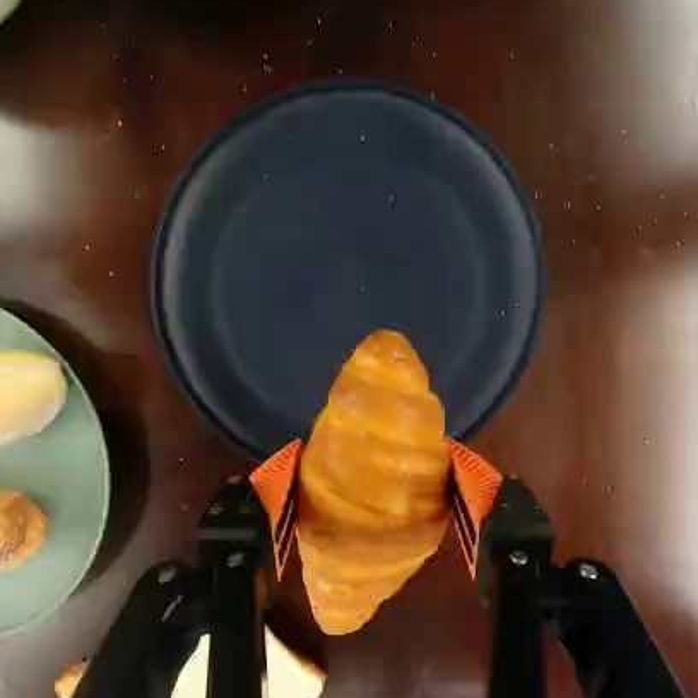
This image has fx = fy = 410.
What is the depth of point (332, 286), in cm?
27.7
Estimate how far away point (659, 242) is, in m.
0.267
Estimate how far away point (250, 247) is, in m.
0.277
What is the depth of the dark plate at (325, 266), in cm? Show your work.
Real size: about 25.4 cm
Opposite edges: (152, 281), (539, 248)
Size in pixels = sqrt((539 - 152)^2 + (281 - 248)^2) = 388 px
Distance = focal length * real size / size in pixels = 410 * 25.4 / 388 = 26.8 cm
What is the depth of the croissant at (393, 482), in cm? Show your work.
Real size: about 5.9 cm
Opposite edges: (298, 482), (445, 482)
Size in pixels = 445 - 298 = 147 px
Distance = focal length * real size / size in pixels = 410 * 5.9 / 147 = 16.5 cm
